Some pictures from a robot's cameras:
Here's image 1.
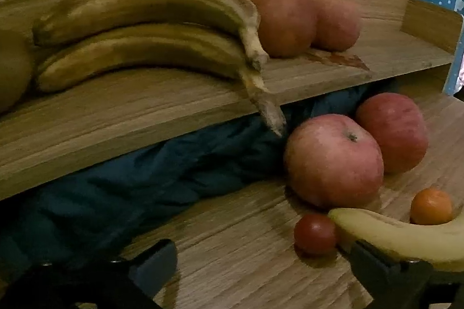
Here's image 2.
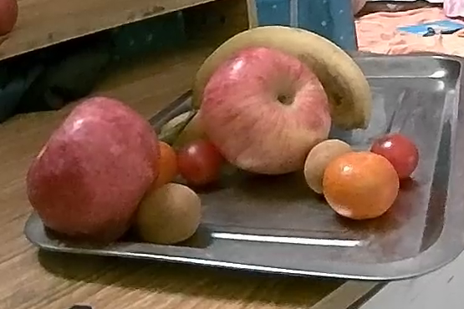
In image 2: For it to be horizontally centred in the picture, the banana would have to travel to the left.
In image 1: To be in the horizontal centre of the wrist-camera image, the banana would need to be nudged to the right.
